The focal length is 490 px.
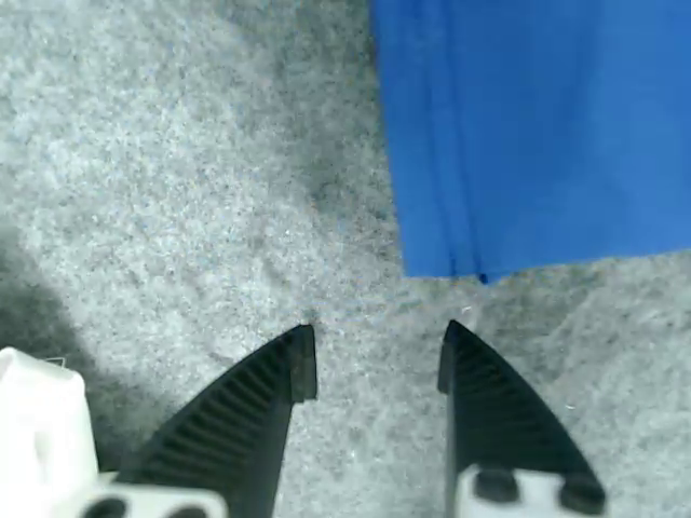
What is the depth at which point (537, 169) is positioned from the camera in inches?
5.21

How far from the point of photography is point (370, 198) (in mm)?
144

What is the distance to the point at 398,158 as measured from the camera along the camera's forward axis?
0.13 metres

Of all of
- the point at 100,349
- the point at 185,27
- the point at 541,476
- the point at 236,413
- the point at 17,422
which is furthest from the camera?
the point at 100,349

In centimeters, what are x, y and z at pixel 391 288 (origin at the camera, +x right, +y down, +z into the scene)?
(1.6, 0.9, 16.0)

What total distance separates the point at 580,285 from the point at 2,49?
17.9cm

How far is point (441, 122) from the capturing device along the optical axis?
0.415 ft

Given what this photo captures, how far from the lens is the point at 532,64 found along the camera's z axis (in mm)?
120

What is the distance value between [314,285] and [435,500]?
0.413ft

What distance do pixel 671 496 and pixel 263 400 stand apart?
22.4 cm

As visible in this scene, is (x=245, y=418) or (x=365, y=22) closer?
(x=245, y=418)

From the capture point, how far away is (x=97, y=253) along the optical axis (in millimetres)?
149

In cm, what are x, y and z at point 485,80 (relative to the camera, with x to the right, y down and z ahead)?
(3.5, -4.5, 12.2)

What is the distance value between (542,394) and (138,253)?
0.15 metres

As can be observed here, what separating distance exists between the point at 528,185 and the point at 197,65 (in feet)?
0.30

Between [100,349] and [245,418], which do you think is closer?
[245,418]

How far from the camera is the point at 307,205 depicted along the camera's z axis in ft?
0.47

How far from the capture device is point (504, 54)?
119 mm

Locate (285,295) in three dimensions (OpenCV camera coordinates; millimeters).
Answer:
(-19, 12, 159)

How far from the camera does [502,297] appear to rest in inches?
6.44

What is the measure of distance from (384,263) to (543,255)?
47 mm

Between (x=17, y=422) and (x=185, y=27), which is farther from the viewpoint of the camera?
(x=17, y=422)

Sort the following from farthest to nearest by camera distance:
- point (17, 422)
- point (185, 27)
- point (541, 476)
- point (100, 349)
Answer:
point (100, 349)
point (17, 422)
point (185, 27)
point (541, 476)
